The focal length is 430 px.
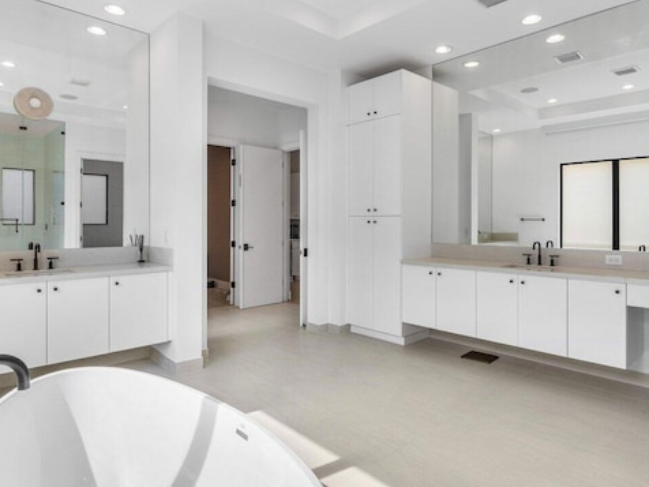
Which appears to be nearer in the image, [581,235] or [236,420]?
[236,420]

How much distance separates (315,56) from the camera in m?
4.45

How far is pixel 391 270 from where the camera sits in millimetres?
4465

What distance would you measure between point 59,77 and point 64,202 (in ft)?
3.45

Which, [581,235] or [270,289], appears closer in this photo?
[581,235]

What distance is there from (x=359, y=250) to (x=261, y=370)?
5.66 ft

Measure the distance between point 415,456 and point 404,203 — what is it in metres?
2.58

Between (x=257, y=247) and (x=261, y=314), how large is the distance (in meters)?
1.05

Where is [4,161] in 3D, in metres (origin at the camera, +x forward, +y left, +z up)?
(3.48, 2.50, 0.64)

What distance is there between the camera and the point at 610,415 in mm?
2781

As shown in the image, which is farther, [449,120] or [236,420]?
[449,120]

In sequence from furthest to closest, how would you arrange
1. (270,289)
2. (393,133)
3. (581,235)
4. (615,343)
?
1. (270,289)
2. (393,133)
3. (581,235)
4. (615,343)

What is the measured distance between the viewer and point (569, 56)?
12.2 ft

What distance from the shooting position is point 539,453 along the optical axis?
2.35m

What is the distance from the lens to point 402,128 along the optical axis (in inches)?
171

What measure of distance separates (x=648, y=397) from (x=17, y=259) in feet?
15.9

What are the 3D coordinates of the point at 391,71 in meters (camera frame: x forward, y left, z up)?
(4.84, -0.77, 1.95)

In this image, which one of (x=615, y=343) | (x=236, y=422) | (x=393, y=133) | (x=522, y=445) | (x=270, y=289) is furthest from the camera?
(x=270, y=289)

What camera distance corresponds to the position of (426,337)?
15.3ft

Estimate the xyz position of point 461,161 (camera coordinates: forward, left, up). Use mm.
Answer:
(4561, -1473, 878)

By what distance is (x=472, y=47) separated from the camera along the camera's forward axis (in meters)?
4.16

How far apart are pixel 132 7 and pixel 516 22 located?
3174mm

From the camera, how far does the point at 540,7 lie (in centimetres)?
330
